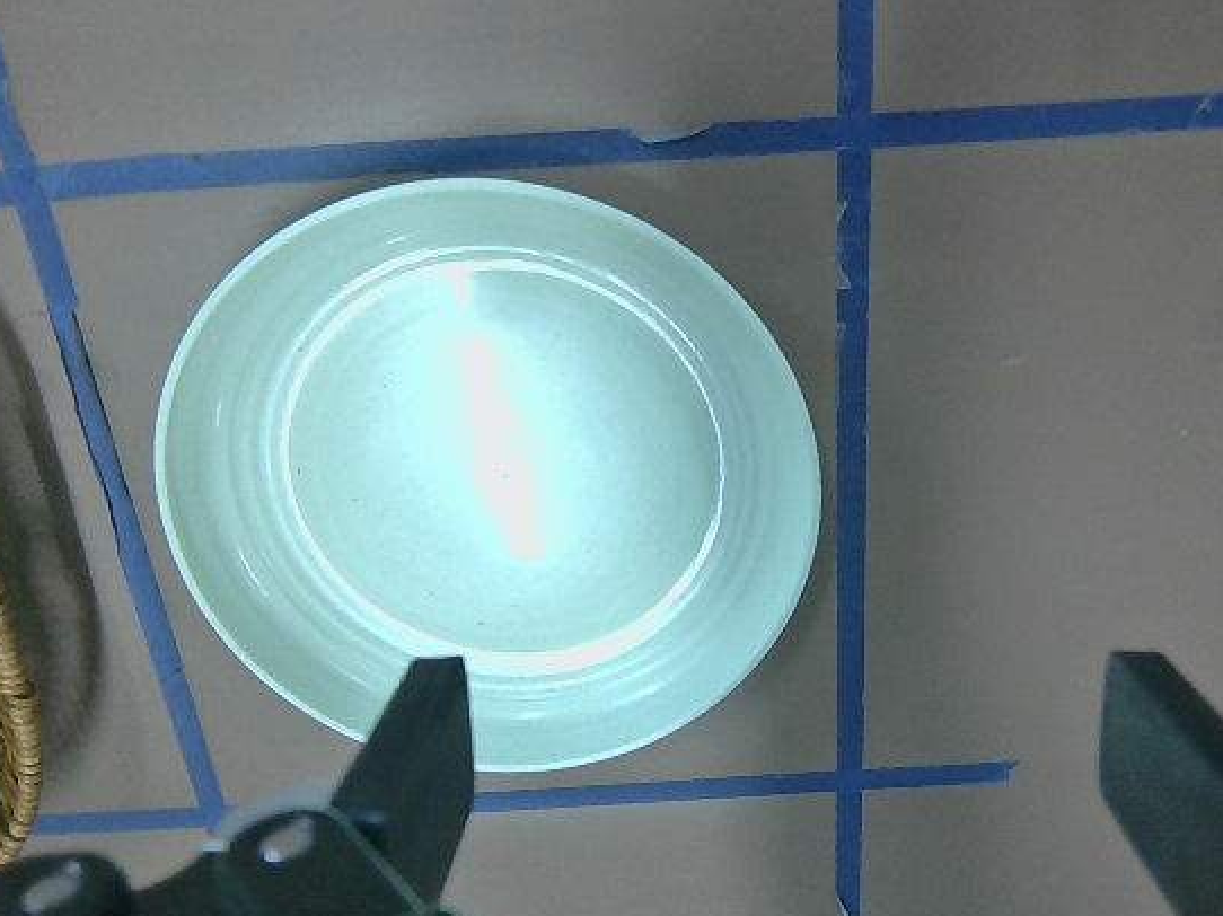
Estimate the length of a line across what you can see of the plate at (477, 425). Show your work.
Actual span ≈ 19.5 cm
Edges: (163, 391), (812, 551)
Span in the image = √((812 - 163)² + (551 - 391)²) = 668 px
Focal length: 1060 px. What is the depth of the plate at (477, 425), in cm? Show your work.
Distance from the camera = focal length × actual span / span in the image = 1060 × 19.5 / 668 = 30.9 cm
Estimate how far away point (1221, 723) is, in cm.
12.1
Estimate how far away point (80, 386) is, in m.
0.325
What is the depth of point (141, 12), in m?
0.283
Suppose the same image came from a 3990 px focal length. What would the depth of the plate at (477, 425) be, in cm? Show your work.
Distance from the camera = focal length × actual span / span in the image = 3990 × 19.5 / 668 = 116.5 cm
